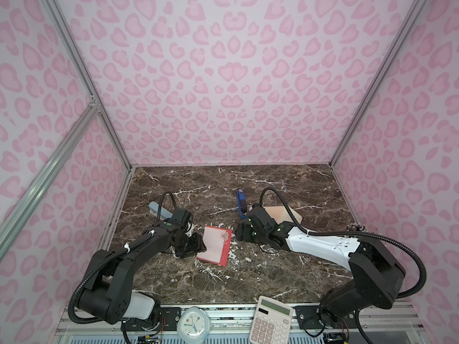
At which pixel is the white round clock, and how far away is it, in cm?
(193, 324), 71.3 cm
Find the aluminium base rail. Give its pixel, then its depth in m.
(229, 320), 0.753 m
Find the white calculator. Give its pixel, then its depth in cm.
(271, 323), 72.1 cm
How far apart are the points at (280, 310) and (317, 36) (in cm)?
99.1
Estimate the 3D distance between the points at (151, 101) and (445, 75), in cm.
105.0
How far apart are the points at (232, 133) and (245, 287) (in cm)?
72.1
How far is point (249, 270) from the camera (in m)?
0.86
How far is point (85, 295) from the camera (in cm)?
43.7
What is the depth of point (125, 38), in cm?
79.4
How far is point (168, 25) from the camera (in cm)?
77.3
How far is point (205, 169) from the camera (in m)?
1.21
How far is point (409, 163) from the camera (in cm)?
78.6
